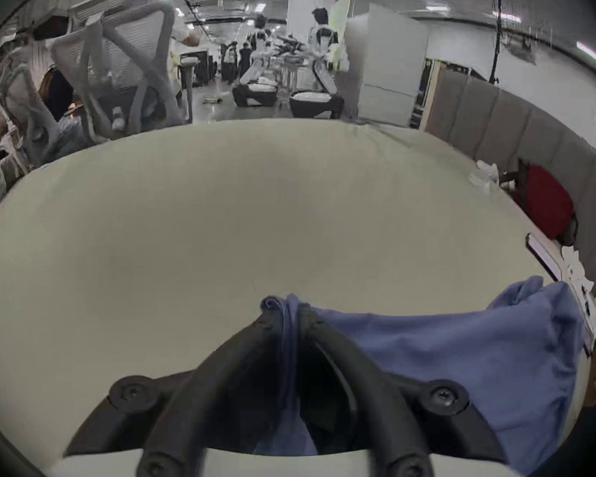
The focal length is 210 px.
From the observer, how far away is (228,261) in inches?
8.64

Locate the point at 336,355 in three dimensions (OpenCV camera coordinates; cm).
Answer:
(1.5, 4.5, 7.2)

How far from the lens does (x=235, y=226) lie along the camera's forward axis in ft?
0.84

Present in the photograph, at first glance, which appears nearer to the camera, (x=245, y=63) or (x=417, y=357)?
(x=417, y=357)

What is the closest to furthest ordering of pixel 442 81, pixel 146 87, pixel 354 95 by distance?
pixel 146 87 → pixel 442 81 → pixel 354 95

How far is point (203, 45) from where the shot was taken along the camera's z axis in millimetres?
3395

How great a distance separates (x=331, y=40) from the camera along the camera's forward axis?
5.689 ft

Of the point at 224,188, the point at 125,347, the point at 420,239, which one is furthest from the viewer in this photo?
the point at 224,188

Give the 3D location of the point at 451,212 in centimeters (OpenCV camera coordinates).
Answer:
(30.1, -4.4, 34.0)

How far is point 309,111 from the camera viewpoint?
2340 mm

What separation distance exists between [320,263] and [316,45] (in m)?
2.77

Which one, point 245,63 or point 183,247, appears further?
point 245,63

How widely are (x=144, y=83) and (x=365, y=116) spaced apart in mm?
2879

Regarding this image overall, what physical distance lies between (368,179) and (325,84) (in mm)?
2657

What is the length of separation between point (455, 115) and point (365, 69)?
224.4 centimetres

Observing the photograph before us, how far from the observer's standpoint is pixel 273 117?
2.40m

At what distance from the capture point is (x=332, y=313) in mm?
172

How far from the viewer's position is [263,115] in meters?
2.45

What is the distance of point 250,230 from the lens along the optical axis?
25.5cm

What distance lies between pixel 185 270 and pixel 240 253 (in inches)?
2.57

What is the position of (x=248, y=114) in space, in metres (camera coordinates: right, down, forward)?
(-0.668, -1.693, 2.476)

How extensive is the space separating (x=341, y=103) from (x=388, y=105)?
808 mm

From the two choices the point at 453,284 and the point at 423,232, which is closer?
the point at 453,284
